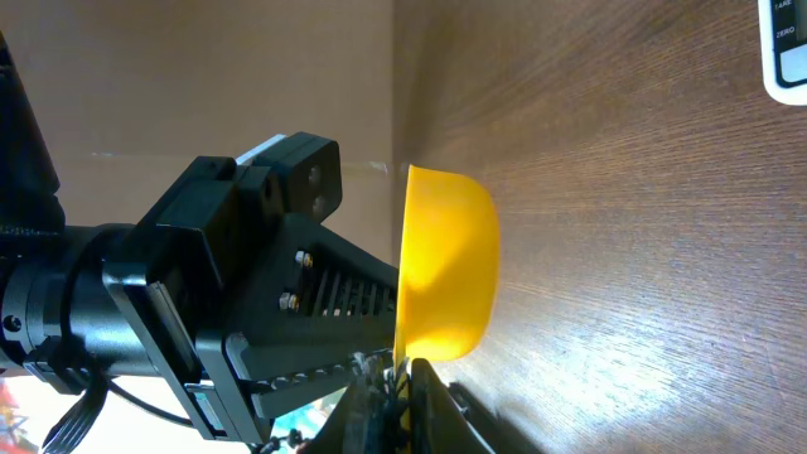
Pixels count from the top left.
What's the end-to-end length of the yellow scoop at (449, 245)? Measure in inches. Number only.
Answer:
2.2
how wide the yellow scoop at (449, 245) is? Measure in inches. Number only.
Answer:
1.1
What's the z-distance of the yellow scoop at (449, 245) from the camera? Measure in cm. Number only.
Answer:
11.5
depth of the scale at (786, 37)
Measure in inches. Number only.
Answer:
6.2
